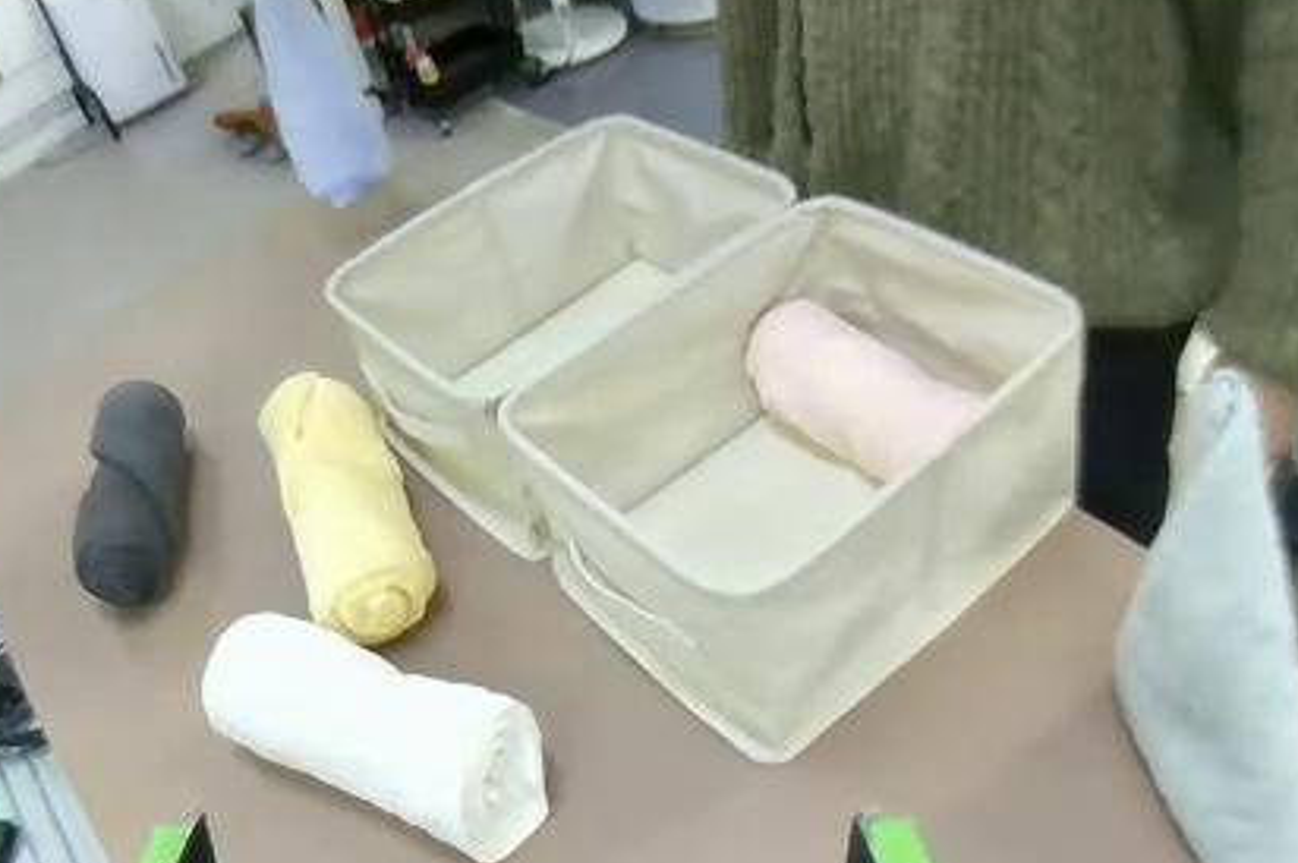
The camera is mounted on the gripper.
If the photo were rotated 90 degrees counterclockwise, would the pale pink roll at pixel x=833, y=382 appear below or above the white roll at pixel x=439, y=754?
above
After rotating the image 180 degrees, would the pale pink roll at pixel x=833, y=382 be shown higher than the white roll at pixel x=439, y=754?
no
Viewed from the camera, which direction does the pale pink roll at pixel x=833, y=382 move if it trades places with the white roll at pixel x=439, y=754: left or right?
left
